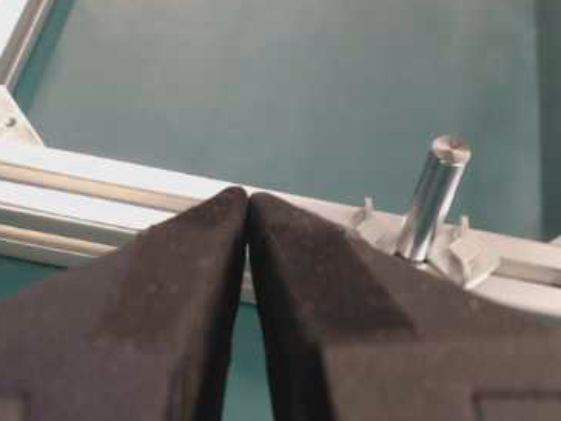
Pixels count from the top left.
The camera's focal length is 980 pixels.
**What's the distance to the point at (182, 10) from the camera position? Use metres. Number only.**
0.445

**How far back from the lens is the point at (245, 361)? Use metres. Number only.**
0.337

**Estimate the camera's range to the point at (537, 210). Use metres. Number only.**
0.400

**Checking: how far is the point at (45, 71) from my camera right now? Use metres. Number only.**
0.410

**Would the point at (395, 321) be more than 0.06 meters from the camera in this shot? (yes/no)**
yes

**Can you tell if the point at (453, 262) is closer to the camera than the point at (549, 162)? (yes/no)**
yes

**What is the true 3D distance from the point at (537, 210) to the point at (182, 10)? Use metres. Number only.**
0.179

